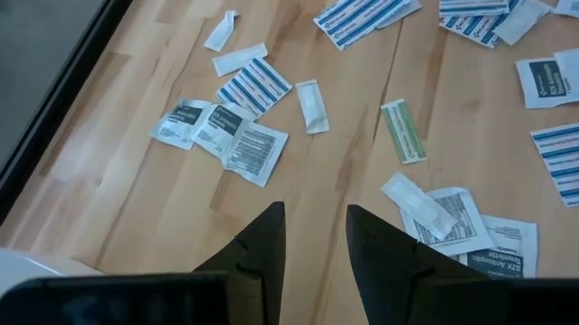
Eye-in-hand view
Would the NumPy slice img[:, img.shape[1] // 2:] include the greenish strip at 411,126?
yes

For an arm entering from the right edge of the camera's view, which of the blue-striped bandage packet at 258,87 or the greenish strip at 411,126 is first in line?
the greenish strip

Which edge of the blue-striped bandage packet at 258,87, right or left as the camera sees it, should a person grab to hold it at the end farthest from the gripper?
left

